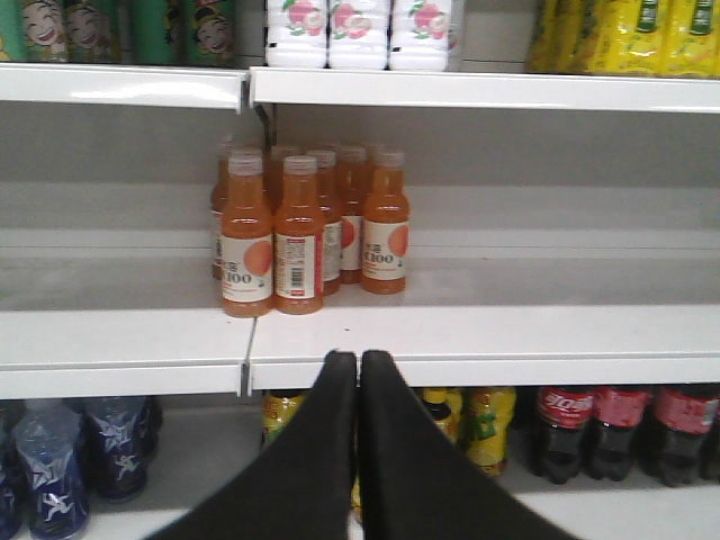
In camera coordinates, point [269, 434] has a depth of seventy-seven centimetres.
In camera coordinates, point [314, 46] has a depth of fifty-seven centimetres.
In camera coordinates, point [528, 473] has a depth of eighty-seven centimetres.
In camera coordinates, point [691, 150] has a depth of ninety-two centimetres.
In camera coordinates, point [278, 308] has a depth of seventy-one centimetres.
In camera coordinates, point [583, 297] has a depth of eighty centimetres.
